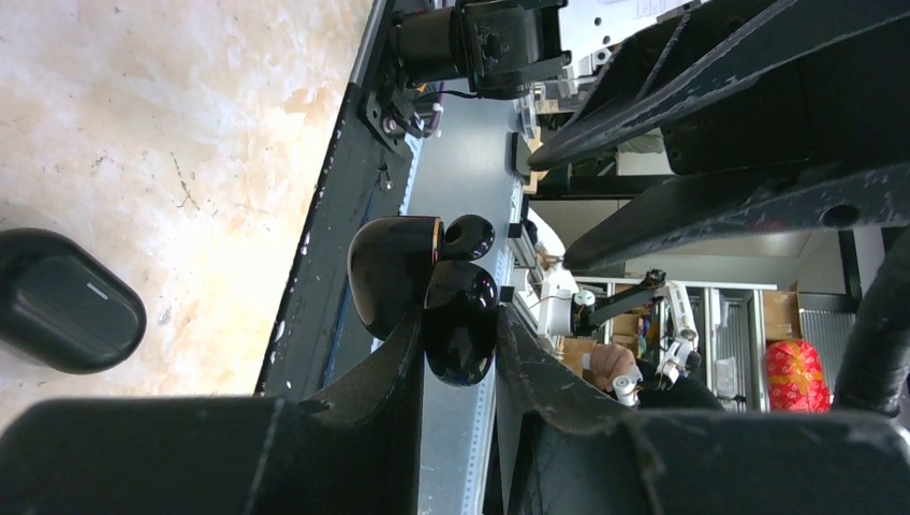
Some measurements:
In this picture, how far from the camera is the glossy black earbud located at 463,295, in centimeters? It's roughly 12.8 centimeters from the lens.
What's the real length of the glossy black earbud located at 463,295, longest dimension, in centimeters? Maybe 3.6 centimeters.
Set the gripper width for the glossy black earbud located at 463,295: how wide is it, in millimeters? Around 21 millimeters across.
